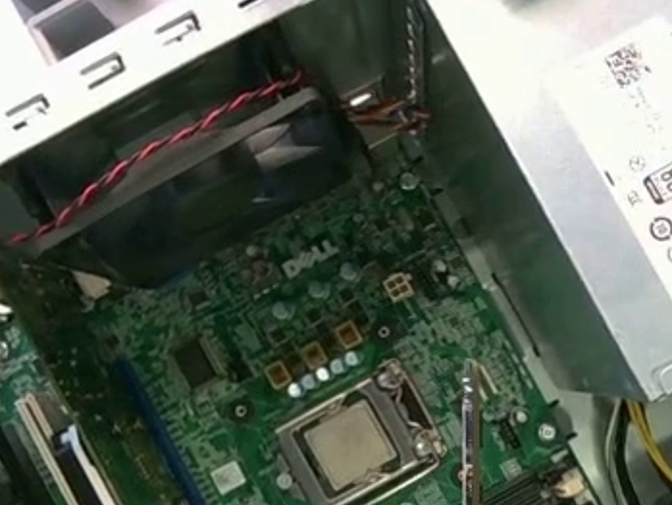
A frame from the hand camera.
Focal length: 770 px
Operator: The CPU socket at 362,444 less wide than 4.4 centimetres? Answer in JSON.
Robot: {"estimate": false}
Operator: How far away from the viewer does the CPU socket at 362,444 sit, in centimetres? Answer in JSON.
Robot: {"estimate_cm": 34.4}
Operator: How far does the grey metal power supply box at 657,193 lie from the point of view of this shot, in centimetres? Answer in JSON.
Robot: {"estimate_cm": 21.1}
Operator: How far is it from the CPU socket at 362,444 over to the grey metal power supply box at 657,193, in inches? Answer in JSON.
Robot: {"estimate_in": 7.2}
